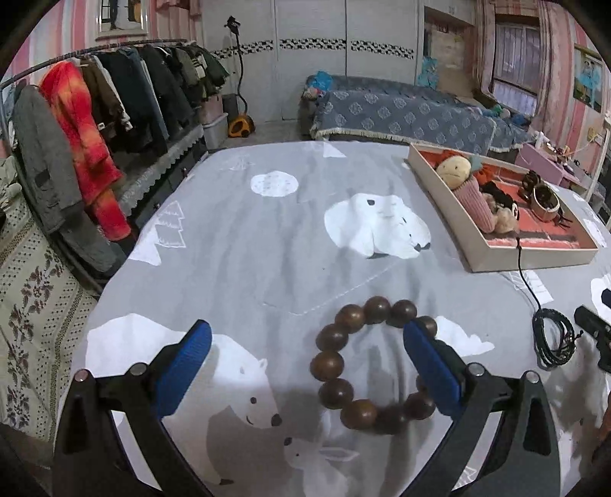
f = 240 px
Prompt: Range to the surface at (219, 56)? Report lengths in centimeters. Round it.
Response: About 226 cm

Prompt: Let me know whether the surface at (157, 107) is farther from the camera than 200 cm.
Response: No

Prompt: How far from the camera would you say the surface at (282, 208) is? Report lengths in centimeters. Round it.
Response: About 25 cm

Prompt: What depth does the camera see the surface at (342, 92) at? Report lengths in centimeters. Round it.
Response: About 113 cm

